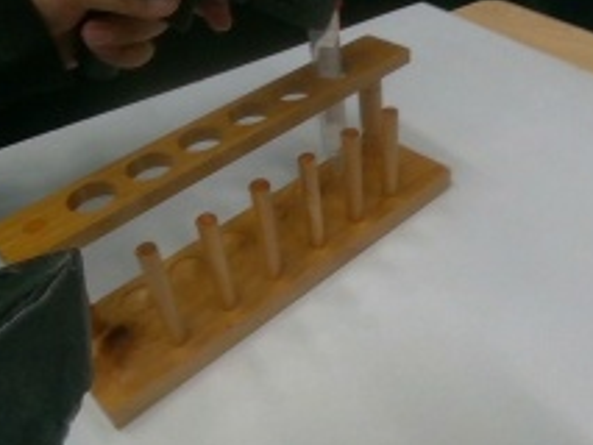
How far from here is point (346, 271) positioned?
336mm

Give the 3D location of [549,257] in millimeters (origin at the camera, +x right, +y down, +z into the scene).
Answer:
(139, 19, 325)

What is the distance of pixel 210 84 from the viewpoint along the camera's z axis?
1.741 ft

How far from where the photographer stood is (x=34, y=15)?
1.011 feet

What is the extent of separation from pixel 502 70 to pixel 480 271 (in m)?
0.237

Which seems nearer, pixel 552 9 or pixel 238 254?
pixel 238 254

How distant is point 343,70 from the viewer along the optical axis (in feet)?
1.108

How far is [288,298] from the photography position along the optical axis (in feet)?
1.041

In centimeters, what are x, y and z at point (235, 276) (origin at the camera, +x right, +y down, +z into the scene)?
(-3.2, 2.9, 32.2)

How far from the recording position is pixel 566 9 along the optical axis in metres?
1.458

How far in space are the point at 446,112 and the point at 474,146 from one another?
0.163ft

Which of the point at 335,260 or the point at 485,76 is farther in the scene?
the point at 485,76

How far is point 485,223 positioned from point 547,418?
0.130 metres

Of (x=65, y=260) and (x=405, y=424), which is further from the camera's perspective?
(x=405, y=424)

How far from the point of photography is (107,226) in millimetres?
261

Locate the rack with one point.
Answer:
[221, 204]

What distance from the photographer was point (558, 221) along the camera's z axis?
1.136ft

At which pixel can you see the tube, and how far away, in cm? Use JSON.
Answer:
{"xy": [329, 45], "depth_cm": 32.3}

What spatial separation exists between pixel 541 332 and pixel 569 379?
29 mm
